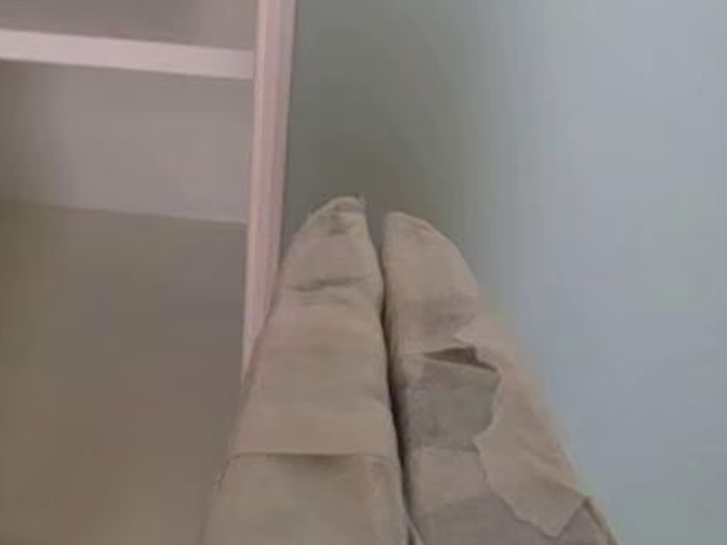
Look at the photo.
Give the depth of the surface at (547, 129) relative to the camera.
Roughly 20.2 inches

distance camera the surface at (101, 104)
Roughly 42.3 inches

Camera-to-surface at (506, 116) range?
Roughly 20.0 inches

From the surface at (547, 129), how far is the surface at (71, 121)?
Roughly 27.6 inches

Can you measure the surface at (275, 48) to the surface at (506, 116)?
Roughly 4.4 inches

The surface at (275, 48) closer than 9 inches to the lens? True or false?
False

Is the surface at (71, 121) more in the foreground than the surface at (362, 137)? True or false?
False

Please estimate how far the surface at (9, 286) lies from the surface at (362, 137).
Roughly 25.1 inches

